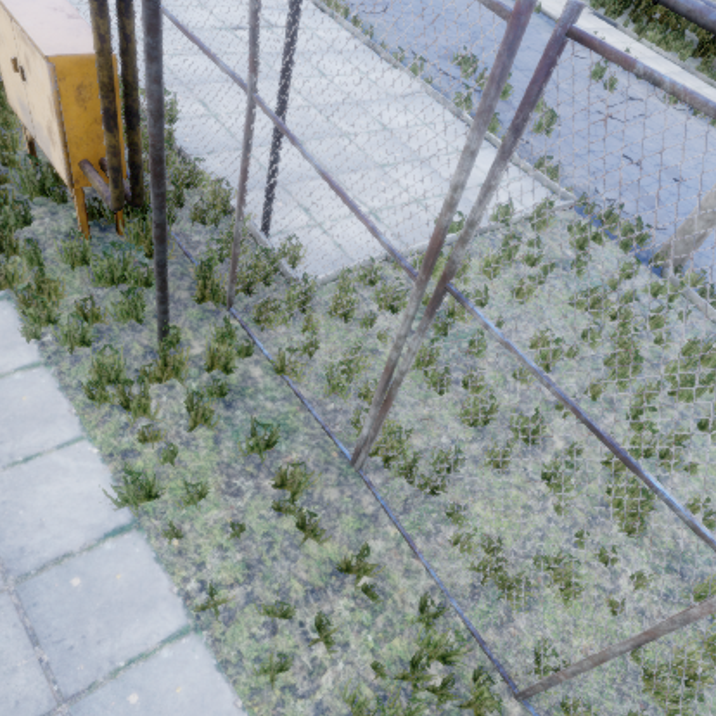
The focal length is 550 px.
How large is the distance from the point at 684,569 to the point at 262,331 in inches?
206

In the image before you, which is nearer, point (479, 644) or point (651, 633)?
point (651, 633)

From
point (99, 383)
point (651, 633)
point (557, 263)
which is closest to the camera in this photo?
point (651, 633)

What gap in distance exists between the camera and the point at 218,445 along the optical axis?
528 centimetres

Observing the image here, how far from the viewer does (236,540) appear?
15.3 feet

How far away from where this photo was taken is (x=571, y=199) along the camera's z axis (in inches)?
408

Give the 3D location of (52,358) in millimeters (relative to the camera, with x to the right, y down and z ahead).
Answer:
(-3013, 42, 5493)

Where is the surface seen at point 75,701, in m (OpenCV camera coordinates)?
(-1.96, 2.39, 3.62)

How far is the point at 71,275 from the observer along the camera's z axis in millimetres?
6299

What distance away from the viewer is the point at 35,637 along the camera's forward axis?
3828mm

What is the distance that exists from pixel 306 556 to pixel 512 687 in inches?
79.9

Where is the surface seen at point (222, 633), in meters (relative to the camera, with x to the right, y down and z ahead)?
(-1.06, 2.17, 4.14)

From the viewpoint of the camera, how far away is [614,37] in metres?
19.5

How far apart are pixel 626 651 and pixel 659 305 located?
6968 mm

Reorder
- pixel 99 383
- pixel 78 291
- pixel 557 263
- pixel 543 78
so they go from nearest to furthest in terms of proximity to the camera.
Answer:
pixel 543 78 < pixel 99 383 < pixel 78 291 < pixel 557 263

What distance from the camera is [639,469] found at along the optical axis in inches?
119

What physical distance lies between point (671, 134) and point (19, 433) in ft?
52.1

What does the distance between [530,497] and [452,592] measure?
58.9 inches

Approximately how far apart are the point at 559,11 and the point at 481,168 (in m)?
13.1

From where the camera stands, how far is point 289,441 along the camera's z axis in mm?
5505

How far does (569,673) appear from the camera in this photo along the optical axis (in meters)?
3.79

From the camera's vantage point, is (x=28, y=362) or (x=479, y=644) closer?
(x=479, y=644)

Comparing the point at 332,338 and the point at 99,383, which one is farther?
the point at 332,338
